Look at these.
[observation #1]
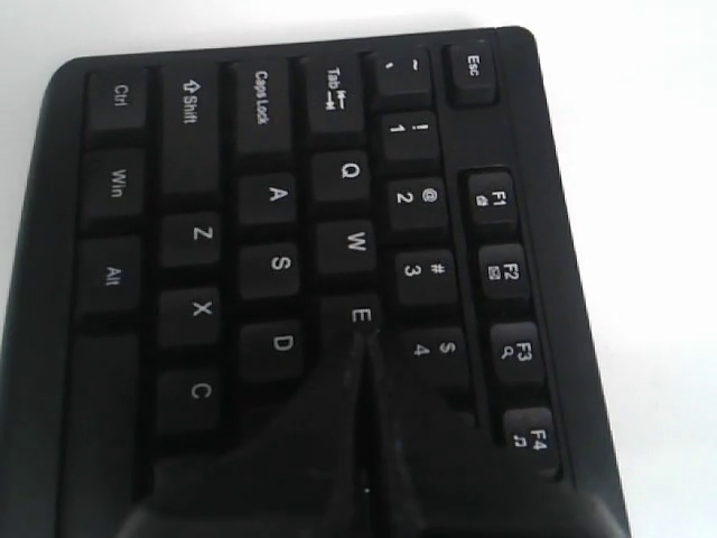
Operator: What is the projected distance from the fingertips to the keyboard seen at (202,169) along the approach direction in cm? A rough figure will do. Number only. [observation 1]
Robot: 4
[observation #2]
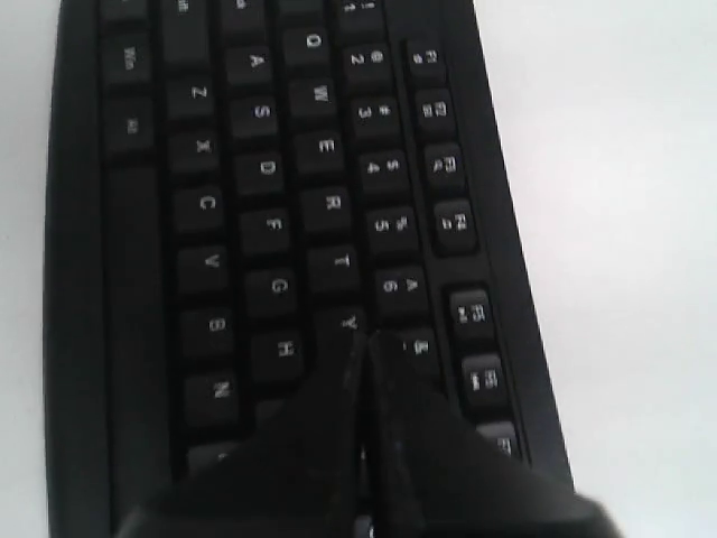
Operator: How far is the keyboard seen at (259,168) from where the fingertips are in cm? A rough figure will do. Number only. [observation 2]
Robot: 8
